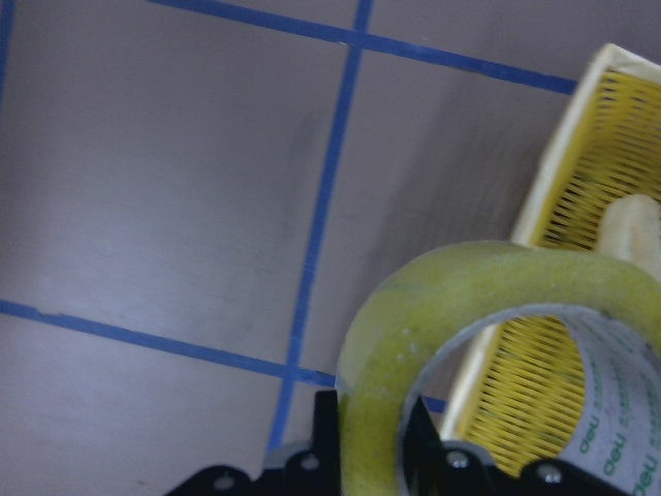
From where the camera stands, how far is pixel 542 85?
328 mm

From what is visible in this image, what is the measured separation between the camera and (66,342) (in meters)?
0.348

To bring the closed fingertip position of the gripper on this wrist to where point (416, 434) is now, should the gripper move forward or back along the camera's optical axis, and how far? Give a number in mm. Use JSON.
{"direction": "back", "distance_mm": 29}

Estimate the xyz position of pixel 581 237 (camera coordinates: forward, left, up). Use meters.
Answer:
(0.337, -0.176, 0.009)

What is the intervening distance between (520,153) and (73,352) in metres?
0.346

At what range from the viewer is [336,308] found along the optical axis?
1.108 ft

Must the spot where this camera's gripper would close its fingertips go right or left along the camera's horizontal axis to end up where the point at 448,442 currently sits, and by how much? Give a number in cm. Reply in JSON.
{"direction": "right", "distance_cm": 1.8}

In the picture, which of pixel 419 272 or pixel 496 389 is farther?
pixel 496 389

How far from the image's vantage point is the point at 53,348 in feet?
1.143

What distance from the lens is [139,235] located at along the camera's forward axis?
340 millimetres

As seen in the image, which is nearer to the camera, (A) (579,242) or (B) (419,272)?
(B) (419,272)

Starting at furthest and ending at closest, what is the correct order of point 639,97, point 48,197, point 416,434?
1. point 48,197
2. point 639,97
3. point 416,434

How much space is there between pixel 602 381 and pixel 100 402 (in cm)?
32.6

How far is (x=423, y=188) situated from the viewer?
1.083 feet

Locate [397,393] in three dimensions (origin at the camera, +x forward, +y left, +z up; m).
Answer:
(0.128, -0.017, -0.038)

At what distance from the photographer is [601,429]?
0.547 feet

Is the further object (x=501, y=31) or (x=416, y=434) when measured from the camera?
(x=501, y=31)

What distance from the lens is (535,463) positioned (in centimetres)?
10.9

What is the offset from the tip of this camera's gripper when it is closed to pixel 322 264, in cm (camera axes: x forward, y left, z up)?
(17.6, 1.9, 4.8)

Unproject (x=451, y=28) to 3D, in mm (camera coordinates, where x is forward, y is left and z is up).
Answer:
(327, -82, 151)

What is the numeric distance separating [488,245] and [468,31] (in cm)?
23.7

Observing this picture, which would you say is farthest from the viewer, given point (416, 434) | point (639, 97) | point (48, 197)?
point (48, 197)

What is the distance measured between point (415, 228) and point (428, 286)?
0.680ft

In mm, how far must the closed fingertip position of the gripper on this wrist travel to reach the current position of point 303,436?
204

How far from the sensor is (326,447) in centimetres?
12.2

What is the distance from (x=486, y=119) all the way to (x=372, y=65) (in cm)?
8.6

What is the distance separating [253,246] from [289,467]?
0.775 ft
